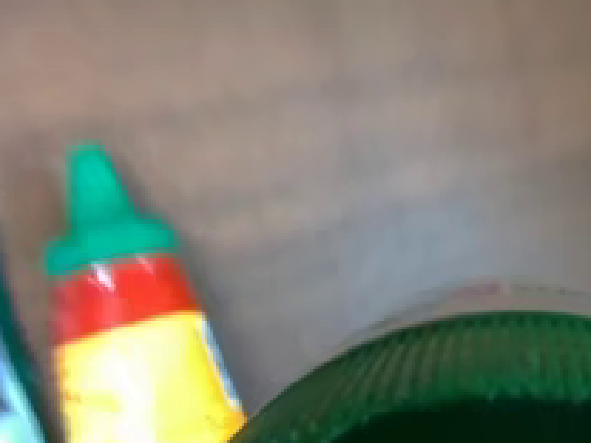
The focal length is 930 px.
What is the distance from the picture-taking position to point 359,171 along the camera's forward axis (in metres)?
0.400

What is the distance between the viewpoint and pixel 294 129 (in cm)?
38.9

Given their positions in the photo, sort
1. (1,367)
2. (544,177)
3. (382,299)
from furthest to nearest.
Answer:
(544,177) > (382,299) > (1,367)

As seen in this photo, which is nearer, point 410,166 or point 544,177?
point 410,166

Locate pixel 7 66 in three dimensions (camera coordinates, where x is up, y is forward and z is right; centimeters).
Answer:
(5.3, 34.5, -9.5)

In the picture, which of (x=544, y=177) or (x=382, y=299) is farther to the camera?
(x=544, y=177)

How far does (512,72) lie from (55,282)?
0.237 metres

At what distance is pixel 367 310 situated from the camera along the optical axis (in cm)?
39.0

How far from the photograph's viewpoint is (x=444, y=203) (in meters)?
0.417

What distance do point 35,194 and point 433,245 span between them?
6.41 inches

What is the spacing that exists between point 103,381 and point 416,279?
0.472 feet

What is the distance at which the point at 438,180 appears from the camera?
418mm

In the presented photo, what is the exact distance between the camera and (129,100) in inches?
14.19

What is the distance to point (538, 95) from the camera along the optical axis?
454mm

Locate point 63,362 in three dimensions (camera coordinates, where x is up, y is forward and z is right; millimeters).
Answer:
(-46, 327, -72)

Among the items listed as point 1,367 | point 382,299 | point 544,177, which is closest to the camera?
point 1,367

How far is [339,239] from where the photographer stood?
0.390m

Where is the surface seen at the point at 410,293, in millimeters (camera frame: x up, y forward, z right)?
(-31, 401, 50)

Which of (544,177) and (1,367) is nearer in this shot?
(1,367)

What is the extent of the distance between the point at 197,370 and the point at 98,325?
0.114 feet

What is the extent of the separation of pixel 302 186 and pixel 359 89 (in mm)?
54

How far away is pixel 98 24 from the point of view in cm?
36.1

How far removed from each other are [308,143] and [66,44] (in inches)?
3.83
